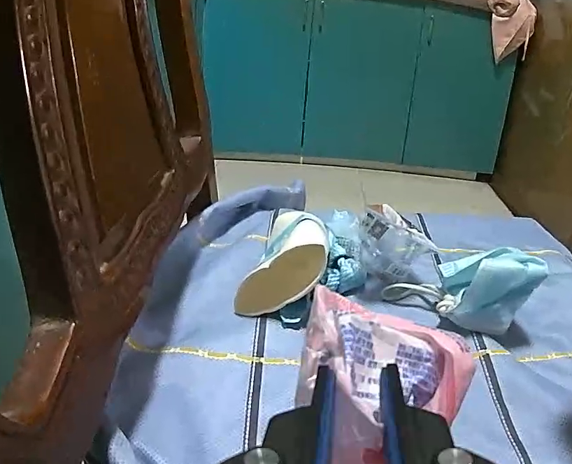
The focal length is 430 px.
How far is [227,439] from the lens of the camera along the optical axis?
0.23 metres

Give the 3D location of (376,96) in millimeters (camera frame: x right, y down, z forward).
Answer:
(347, -549, 1645)

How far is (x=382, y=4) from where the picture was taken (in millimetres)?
1458

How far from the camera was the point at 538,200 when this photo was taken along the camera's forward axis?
134.9 cm

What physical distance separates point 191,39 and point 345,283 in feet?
0.90

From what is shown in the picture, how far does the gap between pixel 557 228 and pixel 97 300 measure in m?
1.41

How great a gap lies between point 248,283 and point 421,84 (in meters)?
1.53

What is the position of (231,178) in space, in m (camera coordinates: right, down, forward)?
(-0.216, -0.209, 1.665)

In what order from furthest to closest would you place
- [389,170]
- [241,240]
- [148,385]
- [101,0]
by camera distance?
1. [389,170]
2. [241,240]
3. [148,385]
4. [101,0]

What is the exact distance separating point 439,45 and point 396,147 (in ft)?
1.55

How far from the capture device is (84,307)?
0.19 meters

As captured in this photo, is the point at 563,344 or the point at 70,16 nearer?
the point at 70,16

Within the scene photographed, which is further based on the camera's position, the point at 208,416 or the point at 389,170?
the point at 389,170

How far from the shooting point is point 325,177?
1718mm

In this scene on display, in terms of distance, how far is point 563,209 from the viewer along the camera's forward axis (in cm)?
117.6

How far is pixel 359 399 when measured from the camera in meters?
0.11

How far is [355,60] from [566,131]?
829 millimetres

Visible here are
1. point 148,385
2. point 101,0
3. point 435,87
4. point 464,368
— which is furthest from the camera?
point 435,87

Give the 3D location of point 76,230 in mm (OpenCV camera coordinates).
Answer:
(-101, -3, 190)

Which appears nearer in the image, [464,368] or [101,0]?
[464,368]

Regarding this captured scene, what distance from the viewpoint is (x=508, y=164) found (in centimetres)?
162.3

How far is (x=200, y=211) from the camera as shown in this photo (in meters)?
0.45

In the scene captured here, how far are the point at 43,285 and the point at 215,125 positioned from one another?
1.65m
